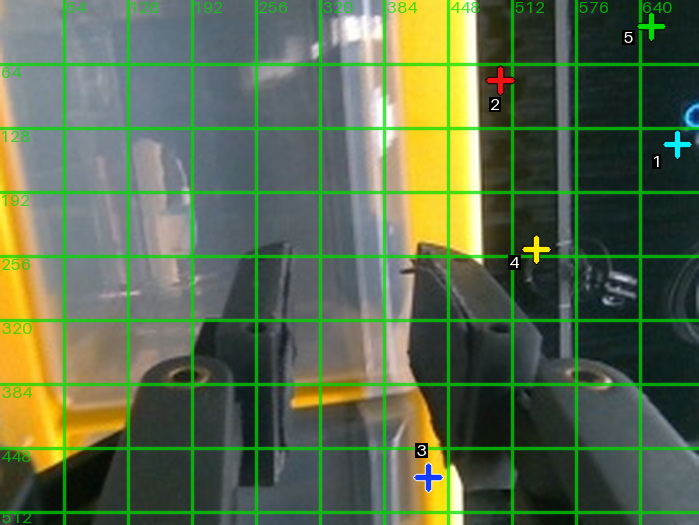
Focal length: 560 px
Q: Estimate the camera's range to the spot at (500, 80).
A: approx. 2.09 metres
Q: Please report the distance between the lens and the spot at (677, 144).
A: approx. 2.26 metres
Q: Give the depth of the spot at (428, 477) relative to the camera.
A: approx. 0.13 metres
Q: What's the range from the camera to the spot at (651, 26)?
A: approx. 2.26 metres
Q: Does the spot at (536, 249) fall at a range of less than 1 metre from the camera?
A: no
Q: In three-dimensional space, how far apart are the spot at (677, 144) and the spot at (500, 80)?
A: approx. 0.77 metres
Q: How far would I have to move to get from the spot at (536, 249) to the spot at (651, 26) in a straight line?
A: approx. 1.02 metres
